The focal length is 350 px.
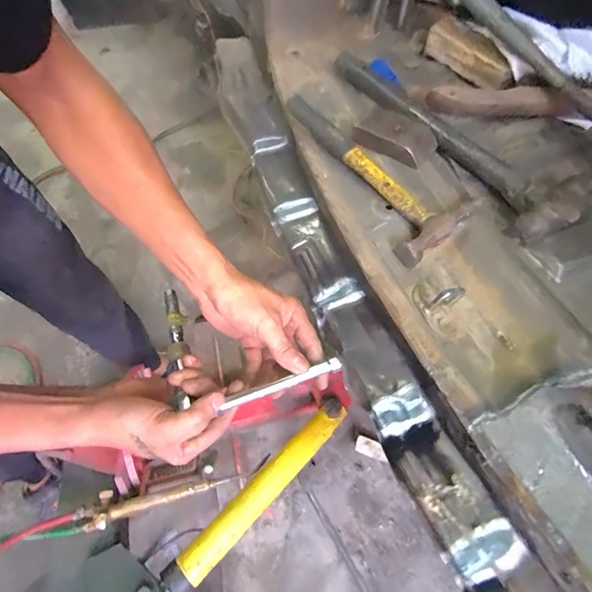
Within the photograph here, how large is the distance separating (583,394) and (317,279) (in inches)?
10.61

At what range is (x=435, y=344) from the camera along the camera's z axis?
0.321 metres

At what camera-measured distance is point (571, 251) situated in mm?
388

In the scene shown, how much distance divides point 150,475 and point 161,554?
0.908 feet

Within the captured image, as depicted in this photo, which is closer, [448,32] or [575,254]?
[575,254]

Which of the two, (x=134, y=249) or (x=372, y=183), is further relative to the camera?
(x=134, y=249)

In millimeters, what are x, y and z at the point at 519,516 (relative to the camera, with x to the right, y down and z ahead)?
(179, 177, 282)

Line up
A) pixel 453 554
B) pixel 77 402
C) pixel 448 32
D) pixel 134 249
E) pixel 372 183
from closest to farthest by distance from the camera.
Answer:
pixel 453 554, pixel 77 402, pixel 372 183, pixel 448 32, pixel 134 249

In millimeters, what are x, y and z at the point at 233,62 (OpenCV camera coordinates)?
(-107, -401, 604)

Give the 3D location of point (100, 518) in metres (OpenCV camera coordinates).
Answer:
(-0.347, 0.396, 0.626)

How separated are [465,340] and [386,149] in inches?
9.68

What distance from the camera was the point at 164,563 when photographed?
2.745 feet

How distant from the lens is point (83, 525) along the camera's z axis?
631 millimetres

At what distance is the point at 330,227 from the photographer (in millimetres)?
424

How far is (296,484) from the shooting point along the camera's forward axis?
0.929 metres

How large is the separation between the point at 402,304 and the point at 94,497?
2.287 feet

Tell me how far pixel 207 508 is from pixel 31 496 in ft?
1.390

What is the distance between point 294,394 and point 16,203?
0.634 meters

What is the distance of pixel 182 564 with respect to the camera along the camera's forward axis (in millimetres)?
584

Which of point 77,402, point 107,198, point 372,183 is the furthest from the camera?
point 372,183

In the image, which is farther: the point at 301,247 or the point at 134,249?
the point at 134,249

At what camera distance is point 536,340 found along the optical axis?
333mm

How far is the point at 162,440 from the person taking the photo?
1.005ft
